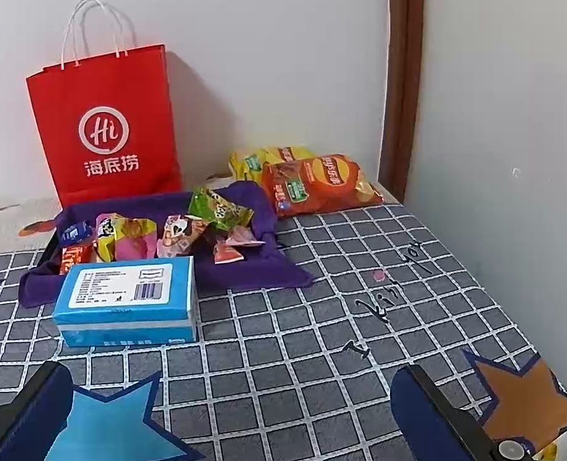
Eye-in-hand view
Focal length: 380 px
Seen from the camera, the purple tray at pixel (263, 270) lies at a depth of 18.5 in.
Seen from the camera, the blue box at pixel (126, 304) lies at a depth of 14.4 in.
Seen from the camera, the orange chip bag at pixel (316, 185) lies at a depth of 24.7 in.
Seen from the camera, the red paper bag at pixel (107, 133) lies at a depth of 22.1 in.
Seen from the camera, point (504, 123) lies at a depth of 21.3 in.
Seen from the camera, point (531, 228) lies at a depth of 20.6 in.
